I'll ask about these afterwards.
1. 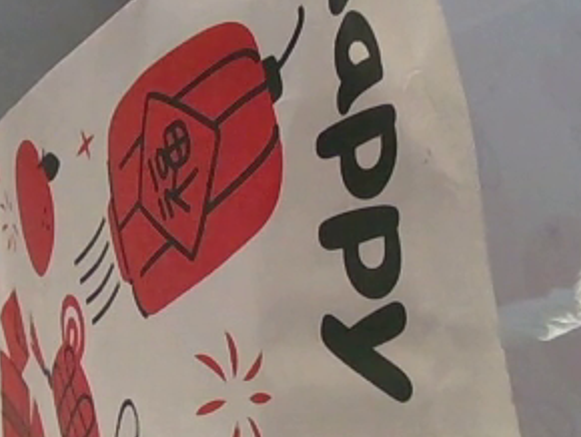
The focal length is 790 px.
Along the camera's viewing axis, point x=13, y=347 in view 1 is 0.26 m out.
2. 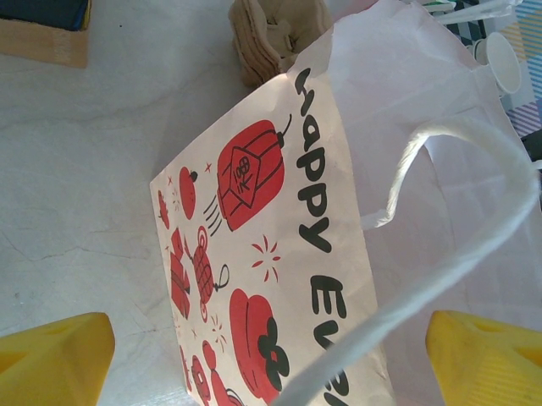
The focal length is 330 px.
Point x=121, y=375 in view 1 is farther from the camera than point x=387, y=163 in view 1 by 0.07 m.
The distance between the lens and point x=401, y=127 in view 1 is 0.10 m.
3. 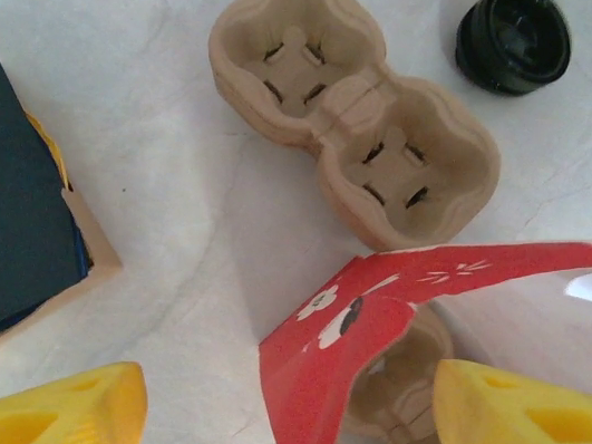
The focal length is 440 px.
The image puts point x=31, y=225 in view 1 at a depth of 0.22 m.
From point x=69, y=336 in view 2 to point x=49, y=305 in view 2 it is 0.25 m.
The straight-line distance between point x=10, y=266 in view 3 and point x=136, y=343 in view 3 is 0.11 m.
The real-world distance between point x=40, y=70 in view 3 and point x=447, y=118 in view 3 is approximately 0.33 m.
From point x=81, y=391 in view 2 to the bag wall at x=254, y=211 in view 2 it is 0.10 m.
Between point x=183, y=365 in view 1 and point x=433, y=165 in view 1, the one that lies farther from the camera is point x=183, y=365 in view 1.
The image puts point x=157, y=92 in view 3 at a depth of 0.37 m.
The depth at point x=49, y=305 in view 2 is 0.27 m.
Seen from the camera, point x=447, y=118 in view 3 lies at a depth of 0.30 m.
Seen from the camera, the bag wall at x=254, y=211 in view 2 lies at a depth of 0.16 m.
